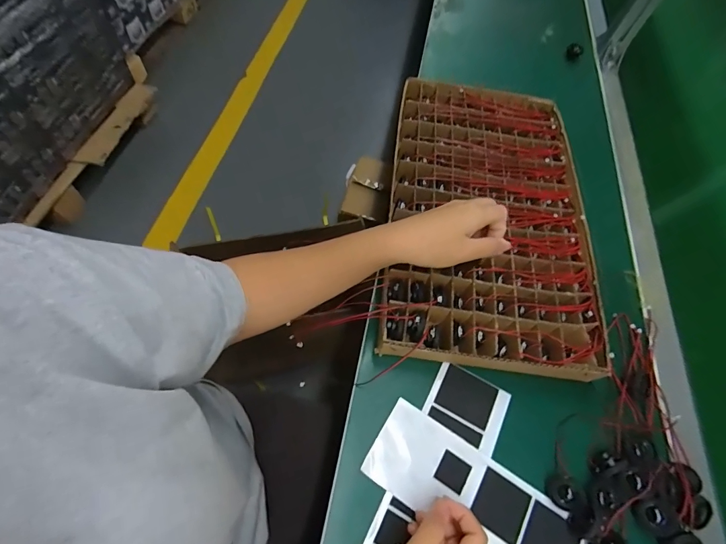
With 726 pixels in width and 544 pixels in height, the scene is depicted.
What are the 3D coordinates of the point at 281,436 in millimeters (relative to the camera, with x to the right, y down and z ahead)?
(-134, 270, 612)

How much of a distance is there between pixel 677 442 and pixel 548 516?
0.561ft

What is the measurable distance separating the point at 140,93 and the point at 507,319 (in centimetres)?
160.0

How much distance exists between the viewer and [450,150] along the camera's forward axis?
0.54 metres

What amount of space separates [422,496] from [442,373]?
12.3 cm

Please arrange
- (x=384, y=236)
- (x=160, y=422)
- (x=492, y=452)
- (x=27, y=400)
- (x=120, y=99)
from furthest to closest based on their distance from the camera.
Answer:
(x=120, y=99), (x=492, y=452), (x=384, y=236), (x=160, y=422), (x=27, y=400)

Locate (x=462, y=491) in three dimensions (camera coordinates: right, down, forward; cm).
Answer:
(9.6, 21.3, 36.2)

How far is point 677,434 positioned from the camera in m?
0.41

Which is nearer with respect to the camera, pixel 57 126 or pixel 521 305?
pixel 521 305

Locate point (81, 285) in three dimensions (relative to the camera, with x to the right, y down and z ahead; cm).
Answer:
(-14.6, 0.7, 19.4)

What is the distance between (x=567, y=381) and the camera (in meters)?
0.43

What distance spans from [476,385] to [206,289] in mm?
302

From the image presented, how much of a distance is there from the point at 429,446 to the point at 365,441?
6.6 centimetres

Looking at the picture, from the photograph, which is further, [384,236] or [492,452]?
[492,452]

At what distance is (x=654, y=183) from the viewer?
1073mm

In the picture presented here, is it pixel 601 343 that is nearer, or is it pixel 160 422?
pixel 160 422

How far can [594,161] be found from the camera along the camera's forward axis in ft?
2.05

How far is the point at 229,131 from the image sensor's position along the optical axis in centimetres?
188.6

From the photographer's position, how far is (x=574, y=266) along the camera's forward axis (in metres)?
0.46

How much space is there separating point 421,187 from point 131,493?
429mm

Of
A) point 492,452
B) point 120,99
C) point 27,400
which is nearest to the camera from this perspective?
point 27,400

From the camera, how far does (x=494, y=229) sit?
360 millimetres

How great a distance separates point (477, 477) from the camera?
1.217ft
